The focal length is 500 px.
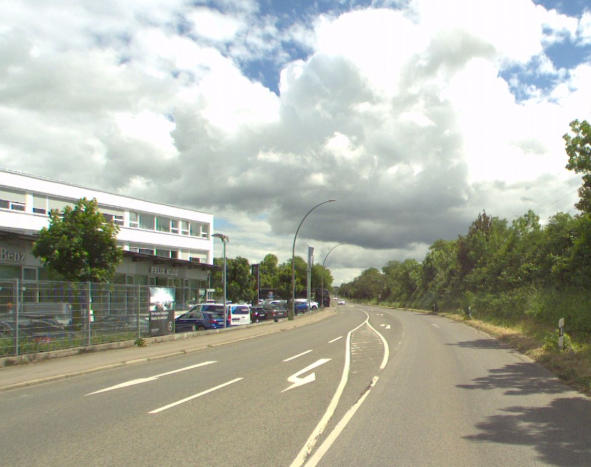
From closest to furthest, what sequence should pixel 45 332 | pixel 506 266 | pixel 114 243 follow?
pixel 45 332 → pixel 114 243 → pixel 506 266

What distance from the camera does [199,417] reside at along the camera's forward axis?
7148 mm

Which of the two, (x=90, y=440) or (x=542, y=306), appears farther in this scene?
(x=542, y=306)

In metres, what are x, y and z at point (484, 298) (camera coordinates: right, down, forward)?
(12.61, 4.19, 31.66)

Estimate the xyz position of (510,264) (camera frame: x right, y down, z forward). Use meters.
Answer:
(15.17, 1.97, 33.23)

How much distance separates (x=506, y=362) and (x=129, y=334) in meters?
13.3

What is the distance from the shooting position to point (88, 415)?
8007 millimetres

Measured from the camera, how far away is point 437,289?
61078mm

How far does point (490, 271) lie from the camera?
128 feet

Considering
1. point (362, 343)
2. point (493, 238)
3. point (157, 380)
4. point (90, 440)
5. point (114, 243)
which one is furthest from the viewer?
point (493, 238)

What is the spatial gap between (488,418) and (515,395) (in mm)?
1557

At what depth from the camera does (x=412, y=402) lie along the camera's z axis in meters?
7.14

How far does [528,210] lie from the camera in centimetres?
3561

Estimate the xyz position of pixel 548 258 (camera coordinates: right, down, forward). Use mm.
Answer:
(12603, 1052, 22995)

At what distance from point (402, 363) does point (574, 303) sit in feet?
26.2

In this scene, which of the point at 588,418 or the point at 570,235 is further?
the point at 570,235

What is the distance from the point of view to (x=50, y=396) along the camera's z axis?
10005 millimetres

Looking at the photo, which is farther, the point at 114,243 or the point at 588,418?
the point at 114,243

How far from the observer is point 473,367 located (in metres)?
10.4

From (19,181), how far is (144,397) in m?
40.7

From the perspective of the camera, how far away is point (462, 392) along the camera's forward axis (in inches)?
299

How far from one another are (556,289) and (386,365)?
12.5 metres

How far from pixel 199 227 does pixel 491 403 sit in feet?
179
